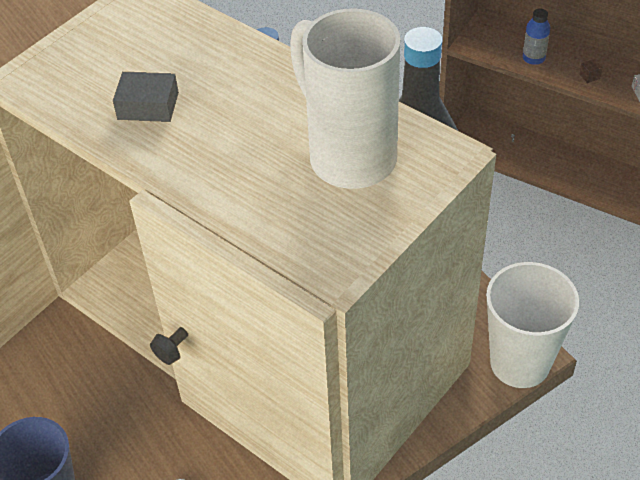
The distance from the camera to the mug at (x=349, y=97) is 28 inches.
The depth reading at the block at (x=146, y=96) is 32 inches.
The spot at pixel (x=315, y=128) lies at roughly 29 inches from the camera.
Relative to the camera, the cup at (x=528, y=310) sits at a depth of 39 inches.
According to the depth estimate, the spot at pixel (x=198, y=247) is 30 inches from the camera.
